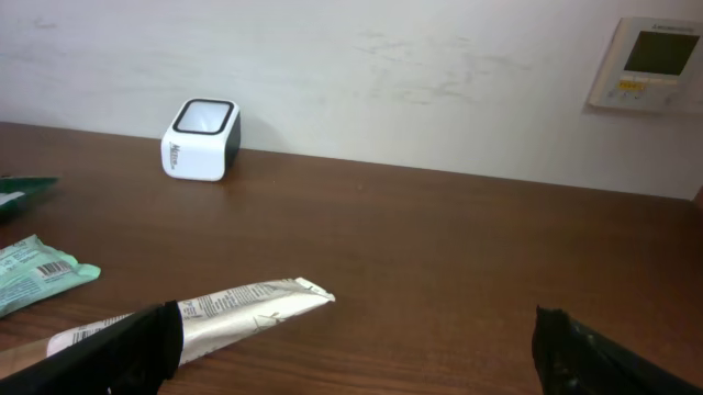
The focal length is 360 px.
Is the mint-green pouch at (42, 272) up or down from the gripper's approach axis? You'd move down.
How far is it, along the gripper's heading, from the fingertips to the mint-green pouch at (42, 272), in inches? Roughly 6.8 in ahead of the tips.
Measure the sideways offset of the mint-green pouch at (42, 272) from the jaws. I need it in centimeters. It's 26.2 cm to the left.
